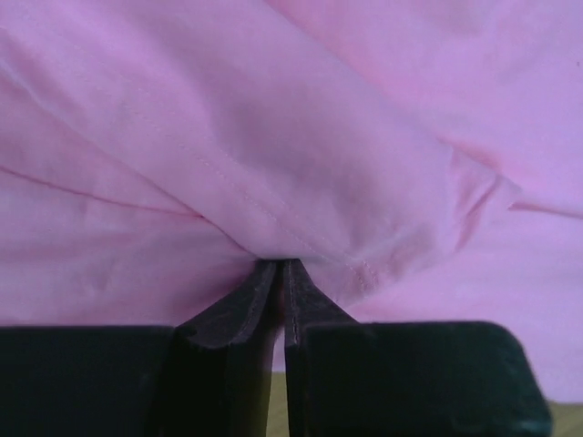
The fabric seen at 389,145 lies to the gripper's right.
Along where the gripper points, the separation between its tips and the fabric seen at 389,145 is 0.02 m.
